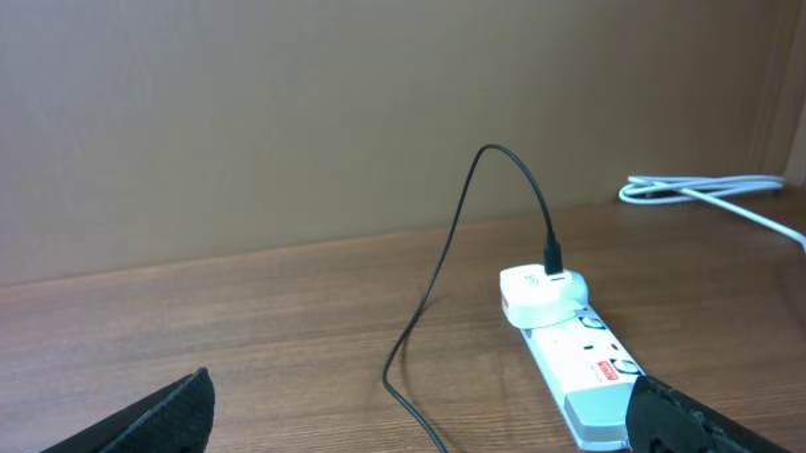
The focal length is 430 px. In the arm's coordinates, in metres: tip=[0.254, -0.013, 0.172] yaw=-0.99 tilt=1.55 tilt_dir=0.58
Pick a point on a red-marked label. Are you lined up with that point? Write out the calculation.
Red-marked label: at (606, 365)
Spot straight below the gripper: below the picture
Error right in the picture: about 0.113 m
Error up in the picture: about 0.169 m
Picture right, in the arm's axes = (cos(yaw), sin(yaw)) = (cos(-0.99), sin(-0.99)) = (0.549, -0.836)
Picture up, in the arm's axes = (-sin(yaw), cos(yaw)) = (0.836, 0.549)
Move = error right * picture right + error up * picture up = 0.113 * (0.549, -0.836) + 0.169 * (0.836, 0.549) = (0.203, -0.002) m
Goal = tip + move = (0.254, -0.013) + (0.203, -0.002) = (0.457, -0.015) m
Length of the move = sqrt(0.203^2 + (-0.002)^2) = 0.203 m
Lined up (within 0.02 m)? 0.203 >= 0.02, so no
